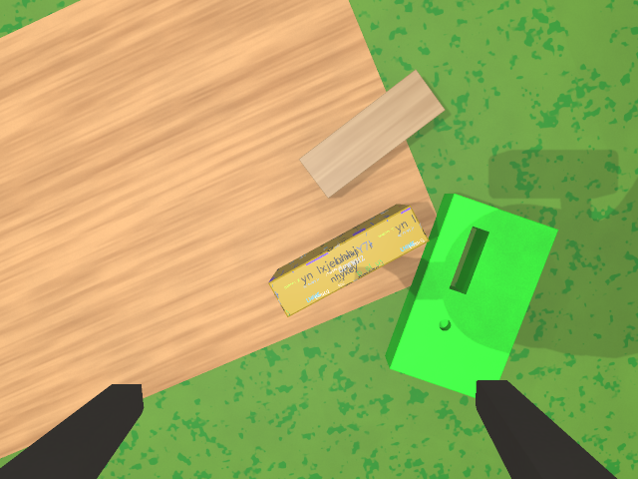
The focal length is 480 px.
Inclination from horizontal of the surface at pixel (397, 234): 0°
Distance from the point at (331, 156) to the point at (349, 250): 6.0 cm
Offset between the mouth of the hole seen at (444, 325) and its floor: 0.7 cm
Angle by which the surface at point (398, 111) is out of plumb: 90°
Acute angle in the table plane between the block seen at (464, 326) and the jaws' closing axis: 69°
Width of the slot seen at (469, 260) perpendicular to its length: 1.1 cm
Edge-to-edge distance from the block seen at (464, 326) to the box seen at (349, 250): 1.1 cm
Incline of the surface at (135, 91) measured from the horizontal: 0°
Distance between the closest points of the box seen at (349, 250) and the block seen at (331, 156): 2.4 cm
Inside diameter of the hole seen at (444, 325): 0.7 cm
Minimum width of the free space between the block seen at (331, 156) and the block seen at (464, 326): 4.2 cm
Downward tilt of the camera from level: 85°
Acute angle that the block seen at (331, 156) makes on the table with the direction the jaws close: 35°
